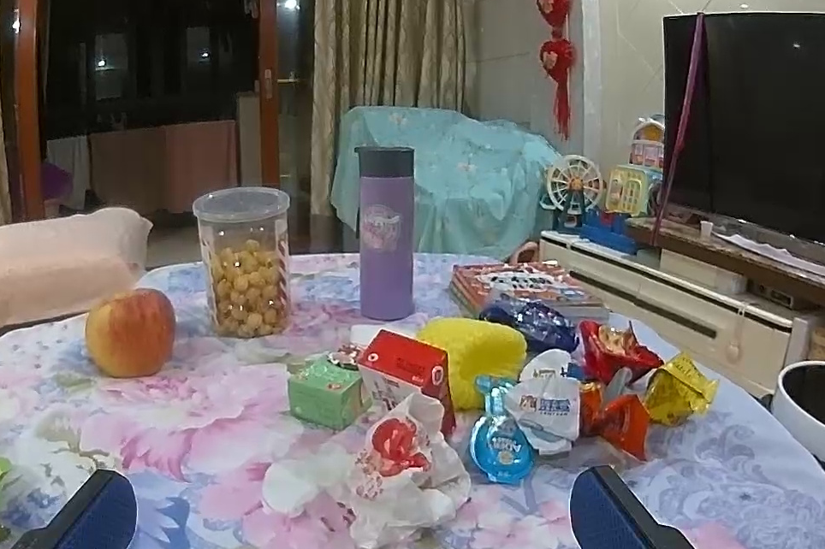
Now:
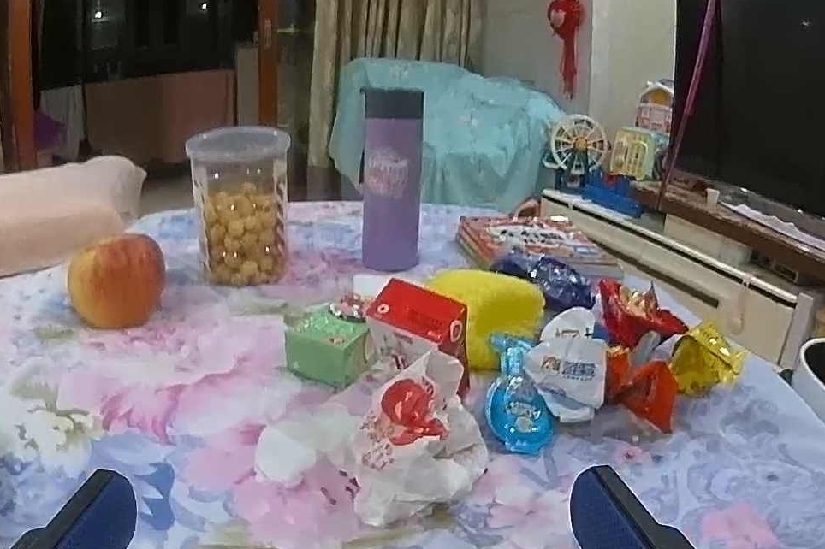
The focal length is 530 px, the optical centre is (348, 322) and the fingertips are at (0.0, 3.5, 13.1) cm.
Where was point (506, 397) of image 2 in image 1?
[488, 433]
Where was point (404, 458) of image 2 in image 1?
[391, 488]
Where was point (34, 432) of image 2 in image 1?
[59, 470]
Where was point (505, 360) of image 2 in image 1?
[489, 400]
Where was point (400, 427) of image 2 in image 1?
[388, 462]
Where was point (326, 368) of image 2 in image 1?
[325, 412]
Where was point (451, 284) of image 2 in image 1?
[440, 332]
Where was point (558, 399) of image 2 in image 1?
[537, 434]
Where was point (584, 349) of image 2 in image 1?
[559, 387]
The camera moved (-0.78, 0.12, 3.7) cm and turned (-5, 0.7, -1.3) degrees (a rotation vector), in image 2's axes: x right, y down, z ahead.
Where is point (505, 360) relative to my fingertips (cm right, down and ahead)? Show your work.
Match in image 1: (489, 400)
Lens distortion: small
Corrected for the turn = (489, 400) rotated by (5, -0.7, 1.3) degrees = (480, 356)
Disparity in x = 480 − 505 = -25 px
Pixels from centre = 480 − 348 = 132 px
Depth = (focal length × move right − pixels from centre × move ahead) ÷ disparity = (530 × (-0.78) − 132 × 3.7) ÷ (-25) = (-413.4 − 488.4) ÷ (-25) = -901.8 ÷ (-25) = 36.1 cm
Right of the camera ≈ 11.0 cm
Down from the camera ≈ 2.7 cm
Offset = (right, down, depth) − fingertips = (11.0, 2.7, 36.1) − (0.0, 3.5, 13.1) = (11.0, -0.8, 23.0) cm
Between the fingers? no
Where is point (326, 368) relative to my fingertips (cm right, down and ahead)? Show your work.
Match in image 1: (325, 412)
Lens distortion: small
Corrected for the turn = (325, 412) rotated by (5, -0.7, 1.3) degrees = (317, 364)
Disparity in x = 317 − 326 = -9 px, too small to triangulate
Depth ≈ 35.2 cm
Right of the camera = (x − centre x) × depth ÷ focal length = (326 − 348) × 35.2 ÷ 530 = -1.5 cm
Down from the camera = (y − centre y) × depth ÷ focal length = (368 − 322) × 35.2 ÷ 530 = 3.1 cm
Offset = (right, down, depth) − fingertips = (-1.5, 3.1, 35.2) − (0.0, 3.5, 13.1) = (-1.5, -0.4, 22.1) cm
Between the fingers? no
